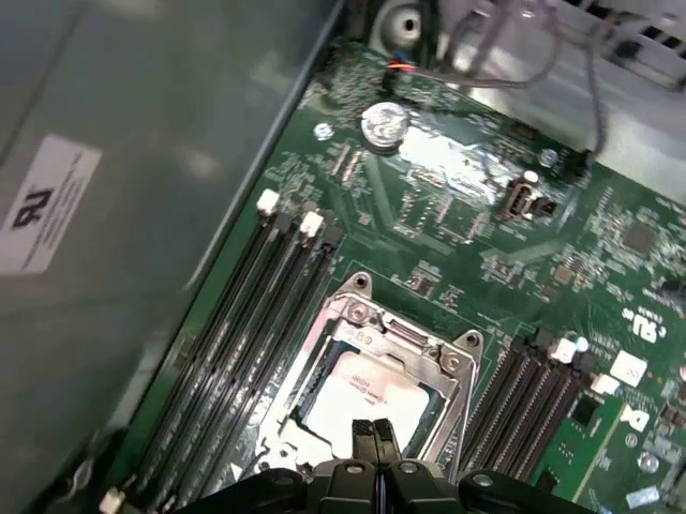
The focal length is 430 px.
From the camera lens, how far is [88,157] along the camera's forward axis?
0.09 metres

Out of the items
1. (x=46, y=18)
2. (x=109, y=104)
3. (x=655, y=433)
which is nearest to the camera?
(x=46, y=18)

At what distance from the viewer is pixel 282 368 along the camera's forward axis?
0.19m

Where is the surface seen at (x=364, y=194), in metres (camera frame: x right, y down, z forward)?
(0.010, -0.031, 0.191)

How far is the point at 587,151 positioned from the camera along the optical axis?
0.18m

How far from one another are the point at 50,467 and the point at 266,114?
0.517ft

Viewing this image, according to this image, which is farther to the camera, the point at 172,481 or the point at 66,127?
the point at 172,481

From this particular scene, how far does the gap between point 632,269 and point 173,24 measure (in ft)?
0.65

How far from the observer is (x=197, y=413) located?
189 millimetres

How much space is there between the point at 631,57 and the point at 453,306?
14.7cm

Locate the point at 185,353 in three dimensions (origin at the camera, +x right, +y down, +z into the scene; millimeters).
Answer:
(-71, 41, 193)

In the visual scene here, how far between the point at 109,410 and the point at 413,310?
138mm

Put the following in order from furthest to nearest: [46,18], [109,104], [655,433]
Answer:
[655,433]
[109,104]
[46,18]

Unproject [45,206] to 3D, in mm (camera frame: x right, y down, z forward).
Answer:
(-60, -12, 85)

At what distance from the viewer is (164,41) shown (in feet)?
0.31

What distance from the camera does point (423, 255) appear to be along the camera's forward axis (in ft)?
0.62

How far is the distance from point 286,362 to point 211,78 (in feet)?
0.39

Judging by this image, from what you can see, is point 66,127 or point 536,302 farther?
point 536,302

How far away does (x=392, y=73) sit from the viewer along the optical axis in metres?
0.18

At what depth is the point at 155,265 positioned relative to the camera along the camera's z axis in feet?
0.48

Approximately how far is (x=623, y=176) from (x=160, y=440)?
239 millimetres

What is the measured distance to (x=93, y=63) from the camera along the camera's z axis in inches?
3.13

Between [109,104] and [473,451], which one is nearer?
[109,104]
